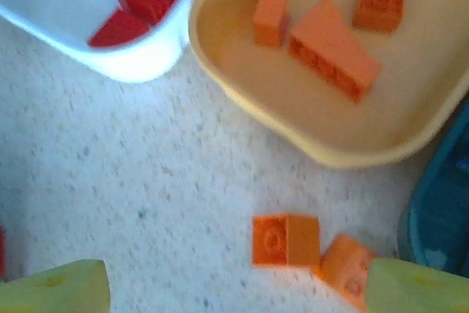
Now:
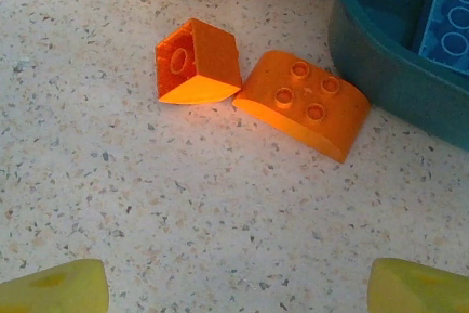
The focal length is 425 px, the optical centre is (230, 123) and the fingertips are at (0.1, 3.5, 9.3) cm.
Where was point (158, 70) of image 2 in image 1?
[253, 239]
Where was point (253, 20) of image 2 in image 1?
[334, 195]
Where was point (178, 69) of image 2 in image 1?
[271, 248]
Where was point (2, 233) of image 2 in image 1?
out of view
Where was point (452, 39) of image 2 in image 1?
out of view
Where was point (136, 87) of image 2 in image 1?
[234, 245]
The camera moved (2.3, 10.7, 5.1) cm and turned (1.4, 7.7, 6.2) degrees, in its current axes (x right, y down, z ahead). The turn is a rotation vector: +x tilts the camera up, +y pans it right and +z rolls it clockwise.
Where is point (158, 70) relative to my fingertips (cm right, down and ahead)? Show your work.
Same point in image 1: (253, 239)
Lens distortion: small
Without the rotation = (253, 239) rotated by (-1.4, -7.7, -6.2) degrees = (209, 250)
Parallax in y = 250 - 70 = 180 px
Pixels from centre = 250 - 123 = 127 px
Depth = (focal length * move down - pixels from centre * move ahead) / parallax = (425 * 10.7 - 127 * 5.1) / 180 = (4547.5 - 647.7) / 180 = 3899.8 / 180 = 21.7 cm
Right of the camera = (x - centre x) * depth / focal length = (158 - 230) * 21.7 / 425 = -3.7 cm
Down from the camera = (y - centre y) * depth / focal length = (70 - 123) * 21.7 / 425 = -2.7 cm
From the fingertips = (right, down, depth) - fingertips = (-3.7, -2.7, 21.7) - (0.1, 3.5, 9.3) = (-3.8, -6.2, 12.4) cm
If I closed now, would that point be between the fingertips? no
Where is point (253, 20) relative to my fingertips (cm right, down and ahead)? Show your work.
Same point in image 1: (334, 195)
Lens distortion: small
Without the rotation = (334, 195) rotated by (-1.4, -7.7, -6.2) degrees = (283, 195)
Parallax in y = 195 - 20 = 175 px
Pixels from centre = 195 - 123 = 72 px
Depth = (focal length * move down - pixels from centre * move ahead) / parallax = (425 * 10.7 - 72 * 5.1) / 175 = (4547.5 - 367.2) / 175 = 4180.3 / 175 = 23.9 cm
Right of the camera = (x - centre x) * depth / focal length = (253 - 230) * 23.9 / 425 = 1.3 cm
Down from the camera = (y - centre y) * depth / focal length = (20 - 123) * 23.9 / 425 = -5.8 cm
From the fingertips = (right, down, depth) - fingertips = (1.3, -5.8, 23.9) - (0.1, 3.5, 9.3) = (1.2, -9.3, 14.6) cm
If I closed now, would that point be between the fingertips? no
